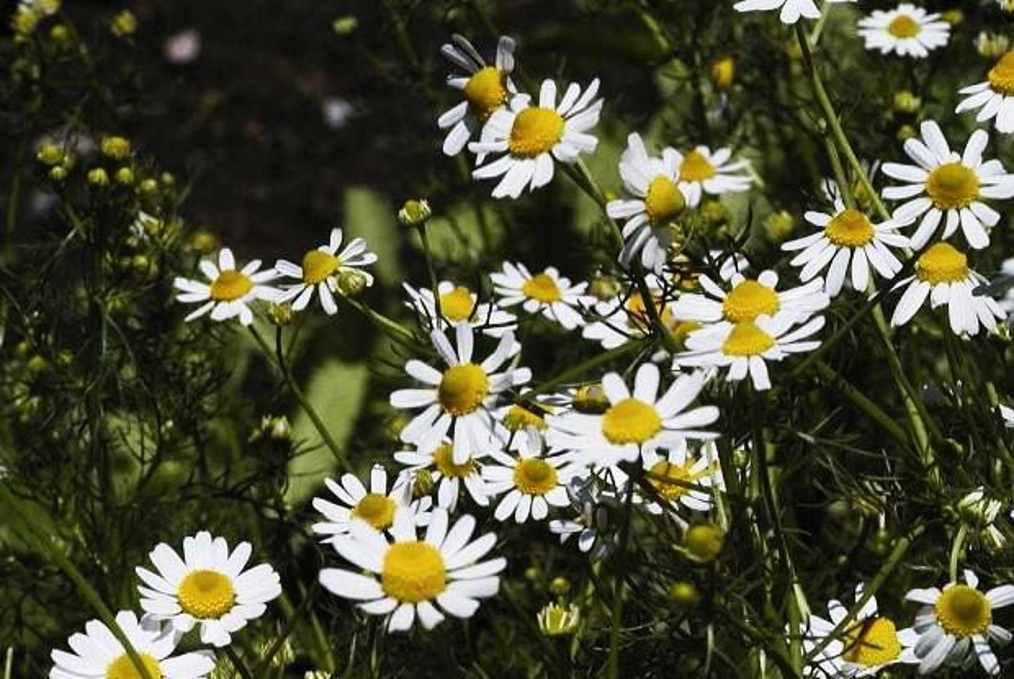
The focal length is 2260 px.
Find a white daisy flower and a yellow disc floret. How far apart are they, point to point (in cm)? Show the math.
White daisy flower: at (416, 571), depth ≈ 28.3 cm
Yellow disc floret: at (412, 571), depth ≈ 28.3 cm
Difference in the image plane ≈ 0.0 cm
Depth difference = 28.3 - 28.3 = 0.0 cm
Straight-line distance = sqrt(difference in the image plane^2 + depth difference^2) = sqrt(0.0^2 + 0.0^2) = 0.0 cm
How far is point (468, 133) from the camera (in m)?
0.33
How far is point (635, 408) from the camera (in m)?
0.29
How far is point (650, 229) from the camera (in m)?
0.29
